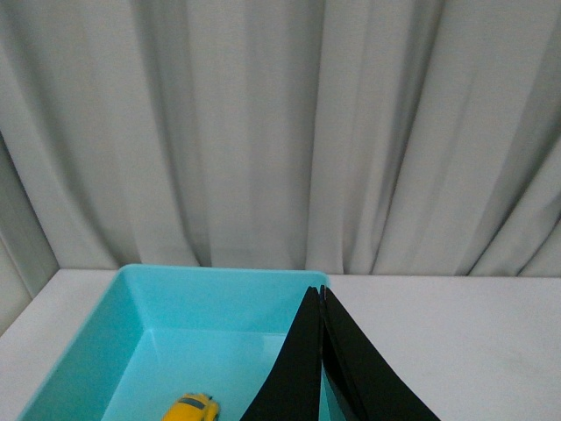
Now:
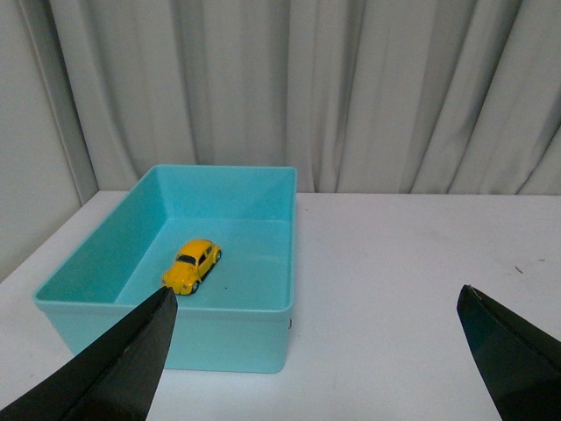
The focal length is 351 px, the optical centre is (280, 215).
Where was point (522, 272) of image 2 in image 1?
out of view
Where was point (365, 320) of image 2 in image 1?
hidden
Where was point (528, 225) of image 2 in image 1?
out of view
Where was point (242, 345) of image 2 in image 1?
out of view
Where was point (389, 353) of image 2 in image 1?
out of view
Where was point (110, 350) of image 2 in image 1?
on the gripper
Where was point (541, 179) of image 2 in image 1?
out of view
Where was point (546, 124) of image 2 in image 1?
out of view
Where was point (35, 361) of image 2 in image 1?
out of view
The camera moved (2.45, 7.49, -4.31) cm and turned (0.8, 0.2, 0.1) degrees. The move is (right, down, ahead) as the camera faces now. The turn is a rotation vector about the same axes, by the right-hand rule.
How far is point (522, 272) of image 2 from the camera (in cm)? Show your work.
In image 1: out of view, so can't triangulate
Depth ≈ 50.7 cm
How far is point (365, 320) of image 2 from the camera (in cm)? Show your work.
In image 1: hidden, so can't triangulate
Depth ≈ 42.3 cm
